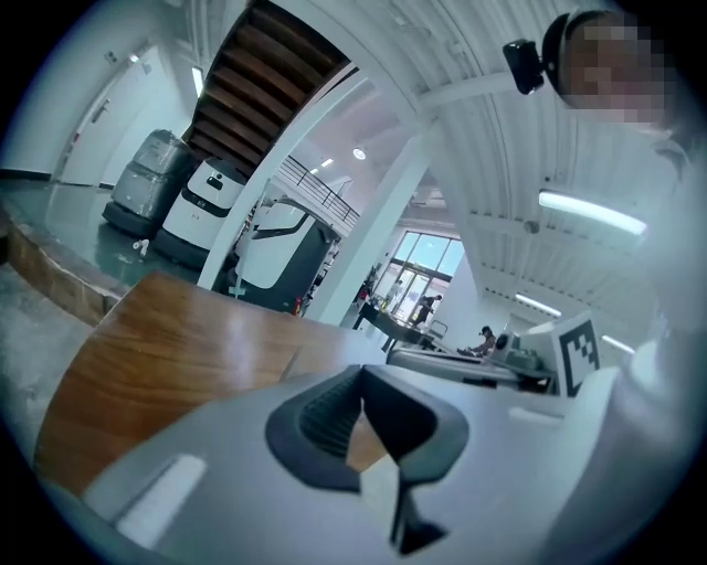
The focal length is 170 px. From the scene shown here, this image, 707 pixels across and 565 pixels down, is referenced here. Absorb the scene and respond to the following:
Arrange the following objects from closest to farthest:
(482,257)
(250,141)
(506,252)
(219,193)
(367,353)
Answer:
(367,353) → (219,193) → (250,141) → (506,252) → (482,257)

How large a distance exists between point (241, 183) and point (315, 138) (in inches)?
226.89

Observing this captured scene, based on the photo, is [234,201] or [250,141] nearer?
[234,201]

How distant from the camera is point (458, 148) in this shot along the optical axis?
139.4 centimetres

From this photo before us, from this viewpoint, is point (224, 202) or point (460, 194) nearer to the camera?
point (224, 202)

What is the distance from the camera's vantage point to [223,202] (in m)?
1.216

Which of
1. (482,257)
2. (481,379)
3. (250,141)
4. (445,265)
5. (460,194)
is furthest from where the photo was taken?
(445,265)

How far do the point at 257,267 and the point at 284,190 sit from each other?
5.006m

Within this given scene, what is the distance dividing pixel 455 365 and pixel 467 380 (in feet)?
0.050

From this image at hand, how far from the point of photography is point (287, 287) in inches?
55.53

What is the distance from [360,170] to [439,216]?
11.566 feet

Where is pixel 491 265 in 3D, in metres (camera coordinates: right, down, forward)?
(3.072, -0.387, 3.188)

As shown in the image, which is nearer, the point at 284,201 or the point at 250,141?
the point at 284,201

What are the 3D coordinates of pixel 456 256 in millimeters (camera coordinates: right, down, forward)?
(3747, -962, 5630)

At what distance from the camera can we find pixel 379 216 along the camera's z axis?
123.6 cm

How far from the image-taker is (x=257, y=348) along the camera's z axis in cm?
37.2

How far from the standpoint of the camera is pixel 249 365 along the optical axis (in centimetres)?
30.1

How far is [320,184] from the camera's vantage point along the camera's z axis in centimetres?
592.9

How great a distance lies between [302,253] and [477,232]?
9.793 feet

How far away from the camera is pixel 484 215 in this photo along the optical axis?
81.87 inches

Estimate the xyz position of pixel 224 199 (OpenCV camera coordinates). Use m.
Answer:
(-1.209, -0.769, 1.210)

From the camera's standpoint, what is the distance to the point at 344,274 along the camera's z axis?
1224 millimetres

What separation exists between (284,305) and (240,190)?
1.179m
